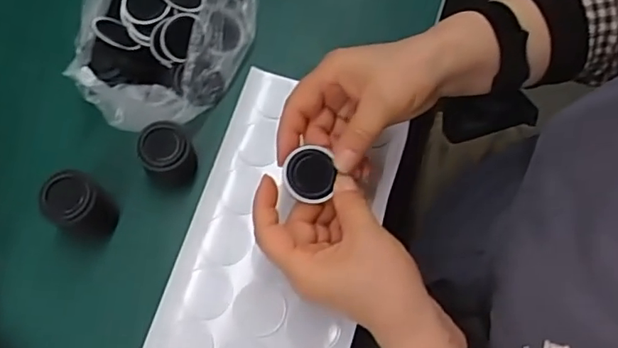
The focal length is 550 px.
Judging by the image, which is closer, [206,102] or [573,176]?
[573,176]

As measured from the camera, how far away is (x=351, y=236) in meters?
0.343

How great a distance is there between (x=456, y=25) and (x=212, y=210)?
224mm

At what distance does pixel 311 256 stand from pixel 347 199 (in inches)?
1.81

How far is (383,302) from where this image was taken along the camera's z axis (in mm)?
331

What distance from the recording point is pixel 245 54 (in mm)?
462

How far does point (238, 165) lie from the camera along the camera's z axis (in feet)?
1.426

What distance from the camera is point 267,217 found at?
1.175 feet

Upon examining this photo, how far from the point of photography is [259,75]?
0.462 metres

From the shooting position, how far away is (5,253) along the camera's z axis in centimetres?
40.9

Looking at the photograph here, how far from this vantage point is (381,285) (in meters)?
0.333

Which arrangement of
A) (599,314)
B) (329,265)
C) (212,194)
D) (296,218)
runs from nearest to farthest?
(599,314) → (329,265) → (296,218) → (212,194)

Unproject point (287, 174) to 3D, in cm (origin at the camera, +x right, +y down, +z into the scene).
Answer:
(-1.5, 0.0, 37.0)

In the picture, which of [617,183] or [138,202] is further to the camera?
[138,202]

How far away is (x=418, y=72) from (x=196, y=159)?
190mm

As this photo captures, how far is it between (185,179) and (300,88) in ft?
0.440

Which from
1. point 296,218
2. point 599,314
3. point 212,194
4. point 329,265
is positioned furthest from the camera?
point 212,194

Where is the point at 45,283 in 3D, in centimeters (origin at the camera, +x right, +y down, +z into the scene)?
(-19.6, 8.2, 41.1)

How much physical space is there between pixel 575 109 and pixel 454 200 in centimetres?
19.0

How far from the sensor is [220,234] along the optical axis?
42.0 centimetres

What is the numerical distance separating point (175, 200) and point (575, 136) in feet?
0.975

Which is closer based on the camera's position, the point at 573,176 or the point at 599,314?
the point at 599,314

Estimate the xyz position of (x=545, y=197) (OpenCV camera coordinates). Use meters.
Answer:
(0.156, 0.016, 0.365)
